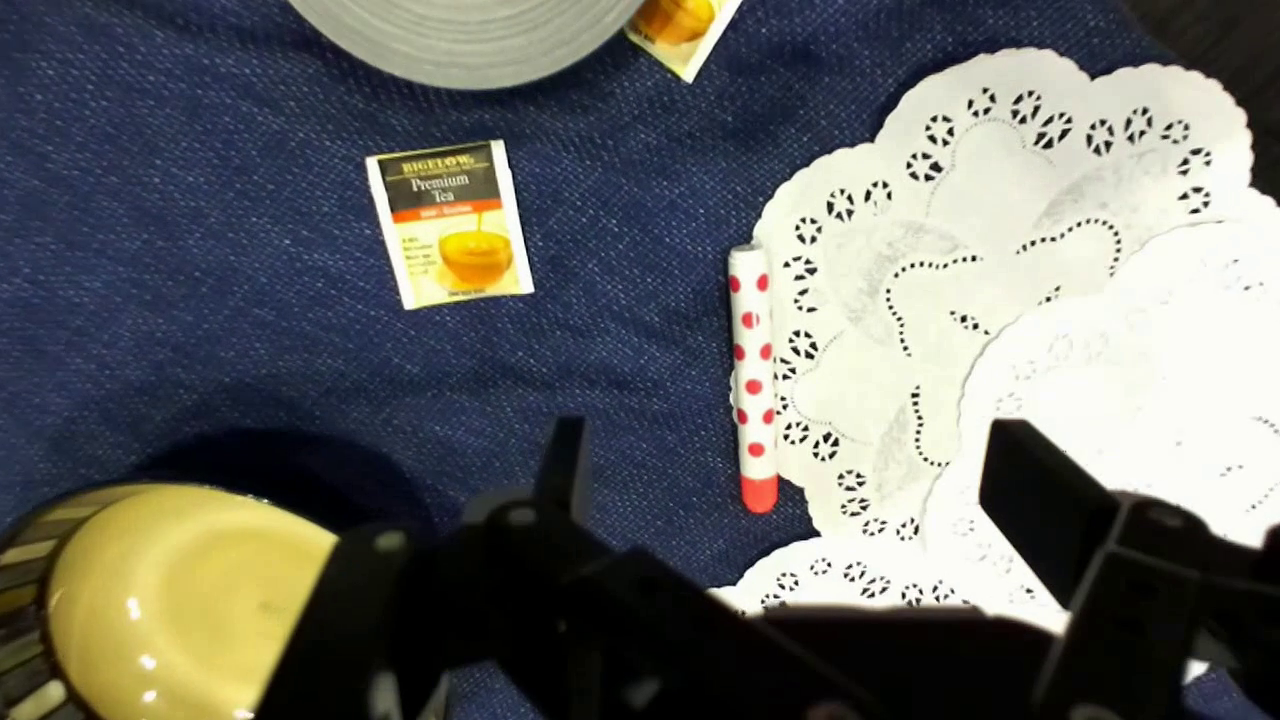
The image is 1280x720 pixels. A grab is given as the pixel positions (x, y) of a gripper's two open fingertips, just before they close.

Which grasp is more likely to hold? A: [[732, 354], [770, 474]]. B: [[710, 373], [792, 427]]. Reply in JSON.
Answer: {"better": "B", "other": "too_narrow"}

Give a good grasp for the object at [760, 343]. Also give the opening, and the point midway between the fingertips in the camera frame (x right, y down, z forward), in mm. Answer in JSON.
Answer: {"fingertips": [[709, 390], [792, 381]], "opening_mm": 37, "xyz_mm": [47, 10, 329]}

